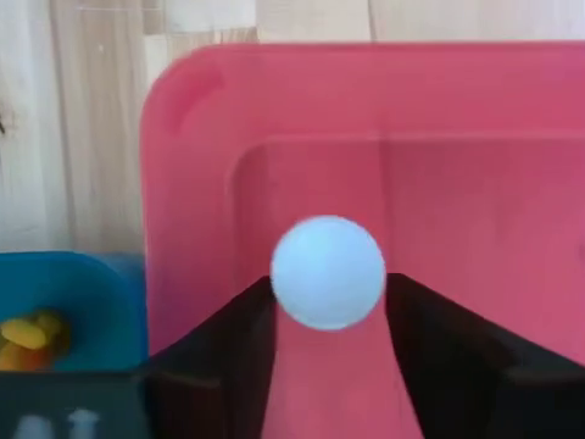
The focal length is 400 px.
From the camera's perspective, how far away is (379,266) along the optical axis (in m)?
0.090

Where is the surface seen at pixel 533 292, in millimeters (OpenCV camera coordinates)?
(95, 29, 155)

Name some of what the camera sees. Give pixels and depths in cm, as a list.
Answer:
- medicine bottle (327, 272): 8.9 cm

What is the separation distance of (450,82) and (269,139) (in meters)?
0.074

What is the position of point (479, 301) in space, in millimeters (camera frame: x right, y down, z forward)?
(74, 33, 155)

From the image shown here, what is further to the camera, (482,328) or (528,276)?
(528,276)

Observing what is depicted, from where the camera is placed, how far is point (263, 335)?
3.27 inches

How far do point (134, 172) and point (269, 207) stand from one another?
0.179 ft

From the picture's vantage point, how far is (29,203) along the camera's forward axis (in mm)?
153

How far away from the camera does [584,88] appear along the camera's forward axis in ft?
0.510

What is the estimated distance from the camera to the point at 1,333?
131mm

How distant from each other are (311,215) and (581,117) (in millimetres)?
114

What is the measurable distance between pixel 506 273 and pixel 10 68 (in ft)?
0.692

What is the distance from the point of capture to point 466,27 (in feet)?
0.509

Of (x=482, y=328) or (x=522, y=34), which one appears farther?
(x=522, y=34)

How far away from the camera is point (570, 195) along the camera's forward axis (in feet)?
0.510

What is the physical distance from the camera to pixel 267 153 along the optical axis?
0.506ft
